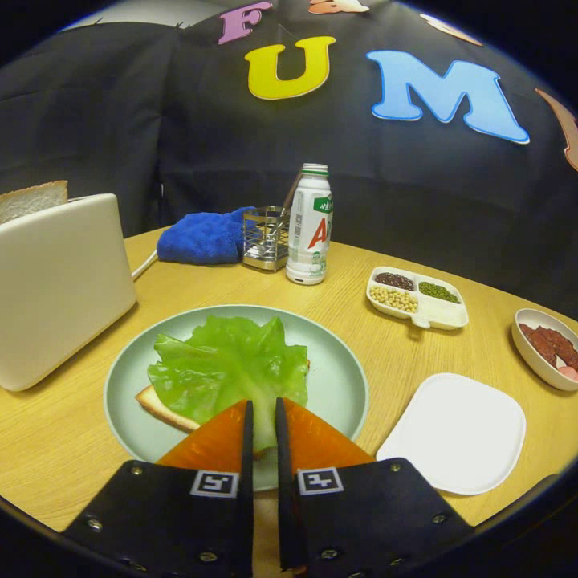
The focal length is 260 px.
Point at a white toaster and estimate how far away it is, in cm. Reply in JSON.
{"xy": [51, 283], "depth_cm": 18.7}
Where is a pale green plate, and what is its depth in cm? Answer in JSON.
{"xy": [337, 382], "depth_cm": 21.3}
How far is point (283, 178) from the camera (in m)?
0.637
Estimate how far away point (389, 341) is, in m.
0.289
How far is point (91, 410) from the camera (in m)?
0.179
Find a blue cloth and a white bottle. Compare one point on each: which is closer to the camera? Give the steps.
Blue cloth: pixel (201, 242), depth ~ 46.5 cm
White bottle: pixel (311, 199), depth ~ 34.0 cm
Compare the depths: 34.0 < 46.5
Closer: white bottle
